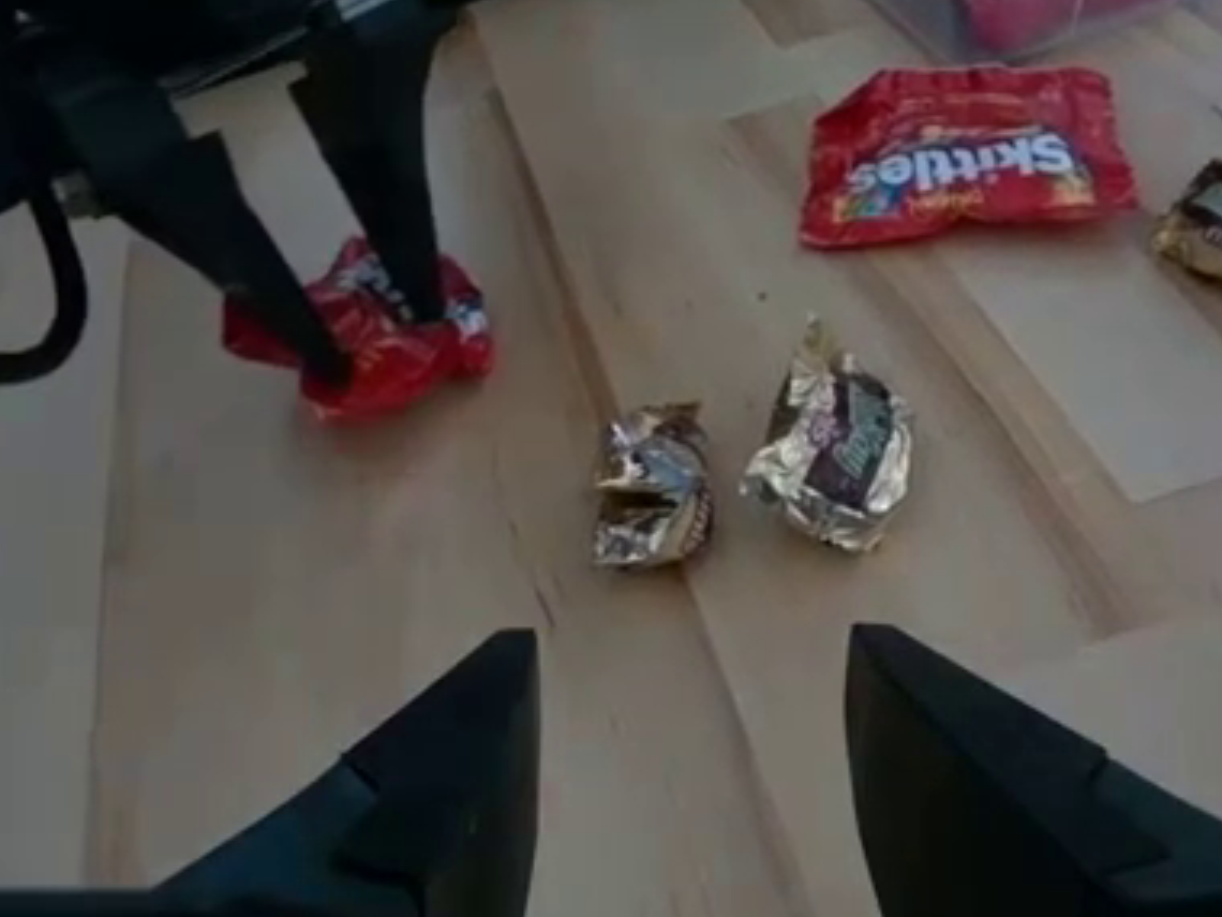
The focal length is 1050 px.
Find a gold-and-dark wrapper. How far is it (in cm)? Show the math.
Pixel: (828, 471)
Endpoints: (777, 410), (907, 474)
Apparent size = √((907 − 777)² + (474 − 410)²) = 145 px
Real size ≈ 3.0 cm
Depth = focal length × real size ÷ apparent size = 1050 × 3.0 ÷ 145 = 21.7 cm
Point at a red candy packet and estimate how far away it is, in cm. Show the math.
Pixel: (956, 146)
Endpoints: (813, 165), (1113, 132)
Apparent size = √((1113 − 813)² + (165 − 132)²) = 302 px
Real size ≈ 7.9 cm
Depth = focal length × real size ÷ apparent size = 1050 × 7.9 ÷ 302 = 27.5 cm
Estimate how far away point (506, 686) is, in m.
0.089
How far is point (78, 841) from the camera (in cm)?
21.9
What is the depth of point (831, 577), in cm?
22.1
